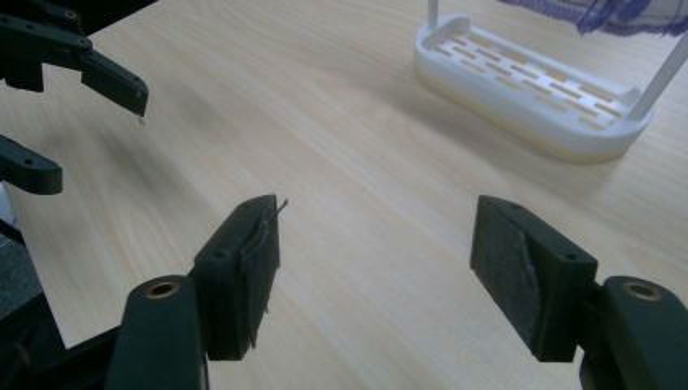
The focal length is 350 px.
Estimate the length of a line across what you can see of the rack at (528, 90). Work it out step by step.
True span ≈ 15.0 cm
Edges: (414, 68), (653, 100)
Apparent span = √((653 − 414)² + (100 − 68)²) = 241 px
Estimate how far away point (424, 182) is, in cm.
22.9
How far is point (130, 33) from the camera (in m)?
0.391
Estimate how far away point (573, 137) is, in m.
0.209
